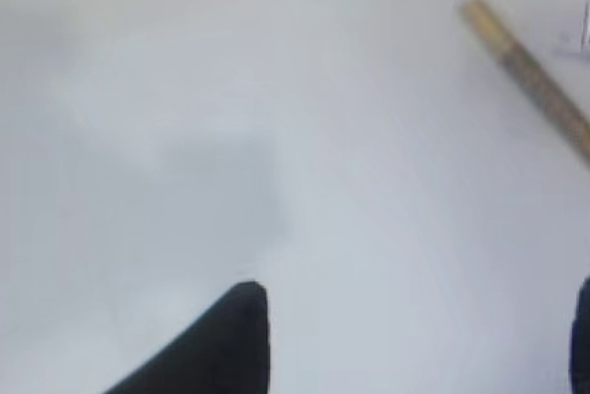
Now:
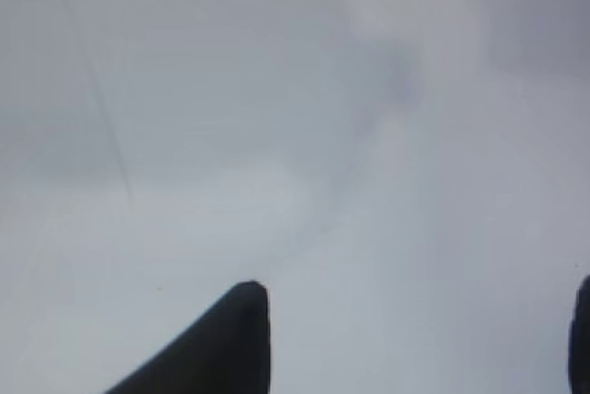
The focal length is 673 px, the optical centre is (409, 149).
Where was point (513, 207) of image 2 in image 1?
[426, 301]
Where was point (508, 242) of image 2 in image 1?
[425, 329]
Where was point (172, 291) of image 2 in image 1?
out of view
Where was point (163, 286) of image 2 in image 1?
hidden
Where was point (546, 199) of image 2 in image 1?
[450, 291]
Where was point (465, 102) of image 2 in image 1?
[380, 224]
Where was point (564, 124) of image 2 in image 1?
[454, 233]
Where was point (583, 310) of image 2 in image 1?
on the gripper
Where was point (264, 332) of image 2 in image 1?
on the gripper
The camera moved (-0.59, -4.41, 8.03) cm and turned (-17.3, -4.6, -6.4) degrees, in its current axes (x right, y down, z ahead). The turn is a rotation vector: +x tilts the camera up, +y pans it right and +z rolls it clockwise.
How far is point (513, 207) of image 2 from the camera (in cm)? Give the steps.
In image 1: (426, 301)
Lens distortion: small
Without the rotation = (426, 301) rotated by (17.3, 4.6, 6.4) degrees = (474, 100)
Disparity in y = 100 - 207 = -107 px
Pixels from centre = 100 - 149 = -49 px
Depth = (focal length × move down - pixels from centre × move ahead) / disparity = (673 × (-4.41) - (-49) × 8.03) / (-107) = (-2967.93 - (-393.47)) / (-107) = -2574.46 / (-107) = 24.1 cm
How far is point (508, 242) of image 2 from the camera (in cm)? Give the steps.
In image 1: (425, 329)
Lens distortion: small
Without the rotation = (425, 329) rotated by (17.3, 4.6, 6.4) degrees = (470, 126)
Disparity in y = 126 - 242 = -116 px
Pixels from centre = 126 - 149 = -23 px
Depth = (focal length × move down - pixels from centre × move ahead) / disparity = (673 × (-4.41) - (-23) × 8.03) / (-116) = (-2967.93 - (-184.69)) / (-116) = -2783.24 / (-116) = 24.0 cm
